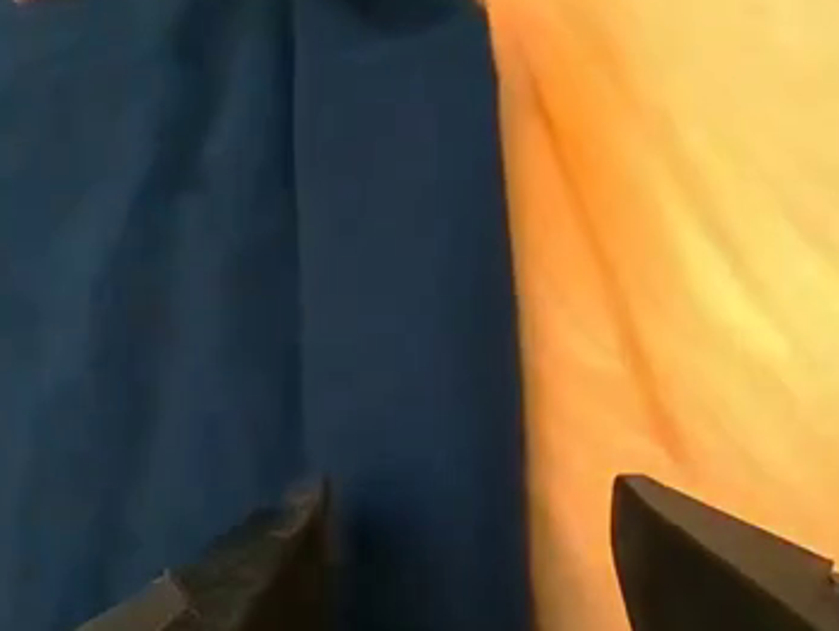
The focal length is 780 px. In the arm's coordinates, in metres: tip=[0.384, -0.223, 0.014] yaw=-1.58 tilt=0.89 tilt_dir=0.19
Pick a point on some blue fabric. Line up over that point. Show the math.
Blue fabric: at (142, 305)
Where the gripper would land: (491, 560)
Offset right in the picture: about -0.072 m
Offset up in the picture: about 0.061 m
Picture right, in the arm's axes = (cos(yaw), sin(yaw)) = (cos(-1.58), sin(-1.58)) = (-0.009, -1.000)
Picture up, in the arm's axes = (-sin(yaw), cos(yaw)) = (1.000, -0.009)
Move = offset right * picture right + offset up * picture up = -0.072 * (-0.009, -1.000) + 0.061 * (1.000, -0.009) = (0.062, 0.071) m
New position = tip + move = (0.384, -0.223) + (0.062, 0.071) = (0.446, -0.152) m
Length of the move = sqrt(0.062^2 + 0.071^2) = 0.094 m
Lined up already (within 0.02 m)? 0.094 >= 0.02, so no
